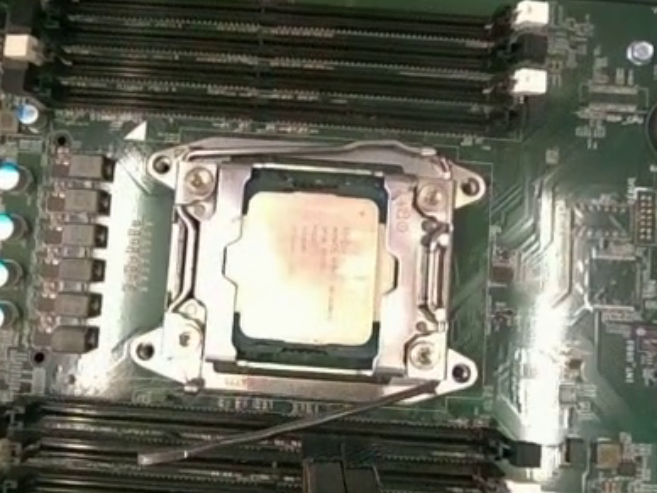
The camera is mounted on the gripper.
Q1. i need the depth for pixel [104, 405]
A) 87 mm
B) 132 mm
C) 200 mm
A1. C

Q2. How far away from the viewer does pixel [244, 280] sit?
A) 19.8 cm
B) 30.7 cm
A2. A

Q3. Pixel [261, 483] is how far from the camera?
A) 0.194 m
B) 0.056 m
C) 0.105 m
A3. A

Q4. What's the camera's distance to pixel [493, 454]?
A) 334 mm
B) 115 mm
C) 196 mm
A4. C

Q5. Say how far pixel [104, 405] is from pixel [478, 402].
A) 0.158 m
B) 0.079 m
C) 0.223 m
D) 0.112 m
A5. D

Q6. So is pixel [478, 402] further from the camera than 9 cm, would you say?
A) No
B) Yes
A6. B

